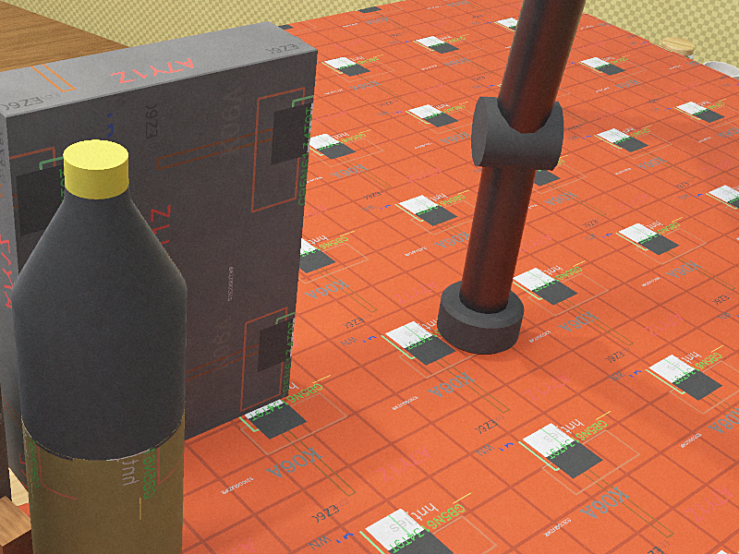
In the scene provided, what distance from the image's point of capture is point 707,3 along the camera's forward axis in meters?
2.651

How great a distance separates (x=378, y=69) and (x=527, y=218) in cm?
38.1

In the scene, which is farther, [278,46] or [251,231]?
[251,231]

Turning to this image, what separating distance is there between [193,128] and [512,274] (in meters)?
0.347

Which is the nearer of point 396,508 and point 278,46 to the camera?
point 278,46

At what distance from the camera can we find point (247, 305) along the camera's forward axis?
793 millimetres

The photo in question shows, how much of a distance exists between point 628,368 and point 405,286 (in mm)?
214

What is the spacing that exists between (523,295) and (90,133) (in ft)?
1.671

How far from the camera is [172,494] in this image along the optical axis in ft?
2.064

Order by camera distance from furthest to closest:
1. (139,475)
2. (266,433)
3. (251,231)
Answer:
(266,433) → (251,231) → (139,475)

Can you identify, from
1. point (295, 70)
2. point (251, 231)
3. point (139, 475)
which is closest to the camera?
point (139, 475)

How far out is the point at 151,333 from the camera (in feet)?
1.803

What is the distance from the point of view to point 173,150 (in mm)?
680

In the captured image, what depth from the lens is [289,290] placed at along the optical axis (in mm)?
815

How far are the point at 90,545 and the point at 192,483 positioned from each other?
176mm

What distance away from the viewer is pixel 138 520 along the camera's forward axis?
2.013ft

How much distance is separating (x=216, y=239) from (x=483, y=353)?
11.72 inches

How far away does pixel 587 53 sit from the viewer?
1564 mm

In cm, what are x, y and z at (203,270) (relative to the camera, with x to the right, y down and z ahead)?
(-11.1, -0.4, 74.8)

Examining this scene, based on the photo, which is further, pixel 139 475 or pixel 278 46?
pixel 278 46

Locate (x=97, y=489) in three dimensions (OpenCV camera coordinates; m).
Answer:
(-0.144, 0.113, 0.591)

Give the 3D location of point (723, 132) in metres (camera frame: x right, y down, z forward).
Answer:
(0.442, -0.180, 1.388)

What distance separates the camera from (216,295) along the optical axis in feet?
2.519
